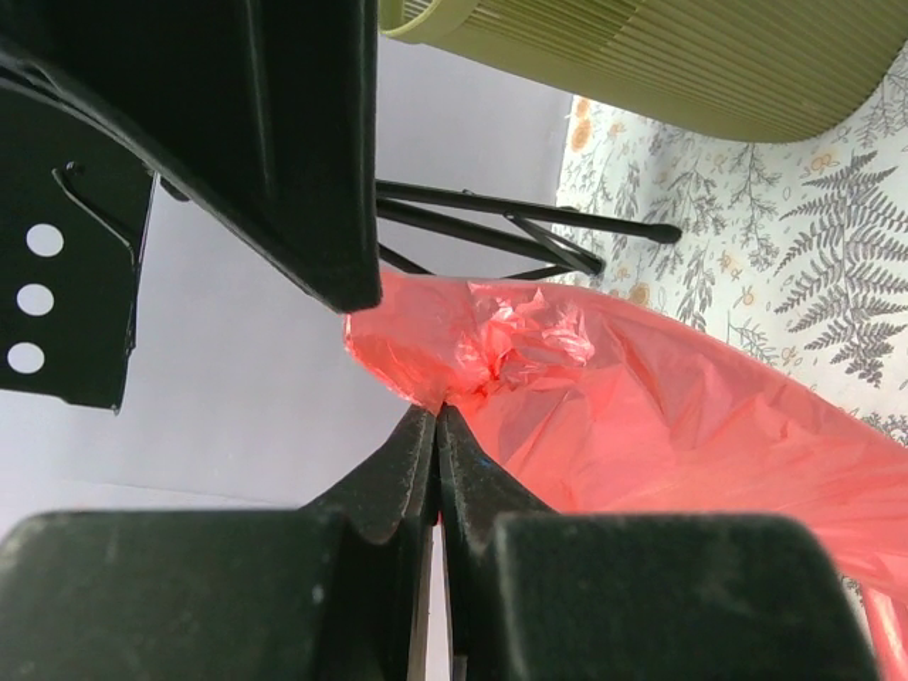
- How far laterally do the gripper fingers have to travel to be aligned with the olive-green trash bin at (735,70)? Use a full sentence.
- The lateral move that lines the hand up with the olive-green trash bin is 18 centimetres to the right.
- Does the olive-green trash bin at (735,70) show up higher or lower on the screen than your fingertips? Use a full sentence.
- In the image, the olive-green trash bin at (735,70) appears higher than the fingertips.
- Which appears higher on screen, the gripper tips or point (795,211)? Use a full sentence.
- In the image, point (795,211) appears higher than the gripper tips.
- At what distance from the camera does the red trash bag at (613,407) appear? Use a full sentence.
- The red trash bag appears at a camera distance of 19 centimetres.
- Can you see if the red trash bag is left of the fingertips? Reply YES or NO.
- NO
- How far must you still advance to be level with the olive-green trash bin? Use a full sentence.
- Depth-wise, along the approach, the olive-green trash bin lies in front of the fingers by 27 centimetres.
